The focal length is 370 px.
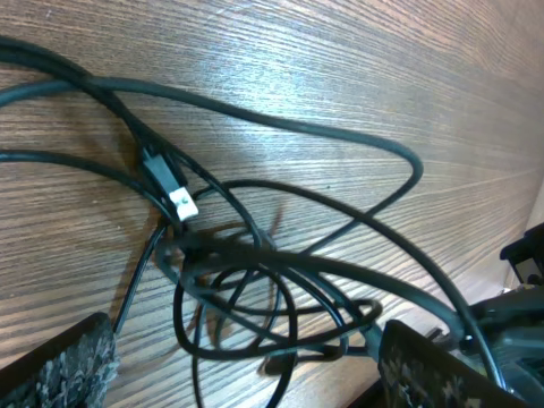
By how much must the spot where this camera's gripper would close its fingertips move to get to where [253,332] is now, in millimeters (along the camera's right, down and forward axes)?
(-6, 46, 133)

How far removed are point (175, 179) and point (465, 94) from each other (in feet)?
1.027

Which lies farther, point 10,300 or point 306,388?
point 306,388

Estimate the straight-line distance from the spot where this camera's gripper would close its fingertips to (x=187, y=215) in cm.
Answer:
6.4

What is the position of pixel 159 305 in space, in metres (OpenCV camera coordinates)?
(-0.053, 0.048, 0.169)

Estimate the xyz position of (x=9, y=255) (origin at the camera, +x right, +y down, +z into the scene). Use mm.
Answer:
(-88, 17, 118)

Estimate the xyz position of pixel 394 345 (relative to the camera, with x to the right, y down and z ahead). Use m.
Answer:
(0.030, 0.034, 0.091)

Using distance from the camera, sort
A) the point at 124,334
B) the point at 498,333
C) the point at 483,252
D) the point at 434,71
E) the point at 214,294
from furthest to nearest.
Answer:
the point at 483,252 → the point at 434,71 → the point at 214,294 → the point at 124,334 → the point at 498,333

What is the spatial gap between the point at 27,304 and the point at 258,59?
0.137 metres

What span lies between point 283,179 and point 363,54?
0.090 m

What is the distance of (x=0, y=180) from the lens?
0.361 ft

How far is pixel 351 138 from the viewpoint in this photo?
0.239m

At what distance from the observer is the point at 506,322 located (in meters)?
0.115

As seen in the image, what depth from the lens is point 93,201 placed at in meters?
0.133

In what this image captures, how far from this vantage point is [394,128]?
27.4 centimetres

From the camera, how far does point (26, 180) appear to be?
115 millimetres

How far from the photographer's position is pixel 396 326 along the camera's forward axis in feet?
0.302

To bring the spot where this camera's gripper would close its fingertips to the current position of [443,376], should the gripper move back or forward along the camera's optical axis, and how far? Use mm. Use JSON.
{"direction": "back", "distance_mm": 25}

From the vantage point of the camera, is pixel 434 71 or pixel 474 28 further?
pixel 474 28

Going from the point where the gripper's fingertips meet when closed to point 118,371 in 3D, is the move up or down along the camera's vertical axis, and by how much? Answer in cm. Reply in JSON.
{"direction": "down", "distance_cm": 4.3}

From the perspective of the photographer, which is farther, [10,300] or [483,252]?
[483,252]

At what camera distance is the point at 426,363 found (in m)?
0.076

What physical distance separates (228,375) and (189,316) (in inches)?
2.47

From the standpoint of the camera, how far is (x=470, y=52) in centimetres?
32.7

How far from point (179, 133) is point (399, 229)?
246 millimetres

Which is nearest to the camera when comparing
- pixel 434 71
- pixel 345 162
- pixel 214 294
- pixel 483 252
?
pixel 214 294

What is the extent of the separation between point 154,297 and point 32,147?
84 millimetres
